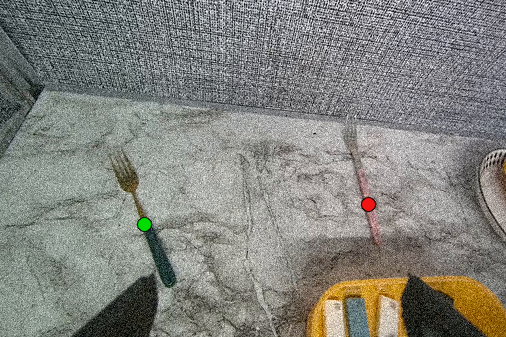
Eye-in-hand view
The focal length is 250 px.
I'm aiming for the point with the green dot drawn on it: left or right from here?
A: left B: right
A

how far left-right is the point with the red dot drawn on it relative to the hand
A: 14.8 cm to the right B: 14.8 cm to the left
A

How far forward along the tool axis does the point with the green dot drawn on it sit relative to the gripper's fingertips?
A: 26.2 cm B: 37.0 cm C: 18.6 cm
C

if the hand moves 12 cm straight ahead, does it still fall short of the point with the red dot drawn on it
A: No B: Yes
B

